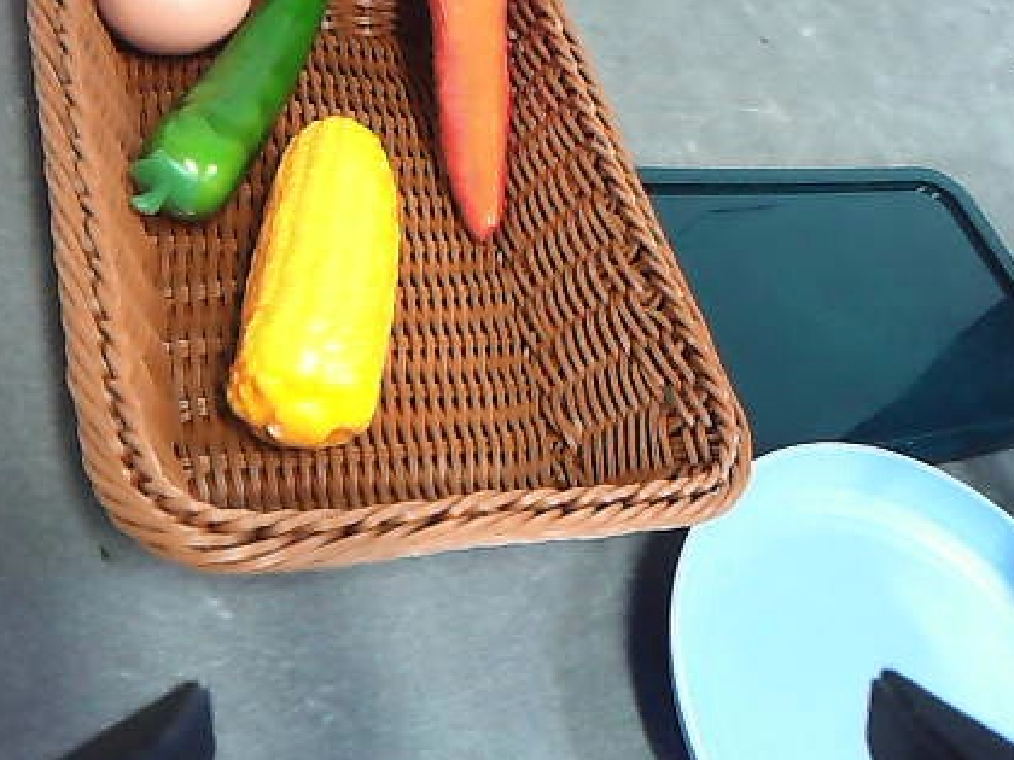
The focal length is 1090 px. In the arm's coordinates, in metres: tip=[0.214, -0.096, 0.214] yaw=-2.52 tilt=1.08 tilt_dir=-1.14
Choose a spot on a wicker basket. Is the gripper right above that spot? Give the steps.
Wicker basket: pixel (653, 396)
Going straight down, the gripper lands: below the picture
Gap right in the picture ≈ 0.089 m
Gap up in the picture ≈ 0.192 m
Picture right, in the arm's axes = (cos(yaw), sin(yaw)) = (cos(-2.52), sin(-2.52)) = (-0.813, -0.582)
Picture up, in the arm's axes = (-sin(yaw), cos(yaw)) = (0.582, -0.813)
Move = gap right · picture right + gap up · picture up = 0.089 · (-0.813, -0.582) + 0.192 · (0.582, -0.813) = (0.039, -0.208) m
New position = tip + move = (0.214, -0.096) + (0.039, -0.208) = (0.253, -0.304) m
Length of the move = √(0.039² + (-0.208)²) = 0.212 m
Lined up (within 0.02 m)? 0.212 ≥ 0.02, so no
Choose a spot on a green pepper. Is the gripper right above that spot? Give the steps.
Green pepper: pixel (242, 85)
Going straight down, the gripper lands: below the picture
Gap right in the picture ≈ -0.065 m
Gap up in the picture ≈ 0.285 m
Picture right, in the arm's axes = (cos(yaw), sin(yaw)) = (cos(-2.52), sin(-2.52)) = (-0.813, -0.582)
Picture up, in the arm's axes = (-sin(yaw), cos(yaw)) = (0.582, -0.813)
Move = gap right · picture right + gap up · picture up = -0.065 · (-0.813, -0.582) + 0.285 · (0.582, -0.813) = (0.219, -0.194) m
New position = tip + move = (0.214, -0.096) + (0.219, -0.194) = (0.433, -0.290) m
Length of the move = √(0.219² + (-0.194)²) = 0.293 m
Lined up (within 0.02 m)? 0.293 ≥ 0.02, so no
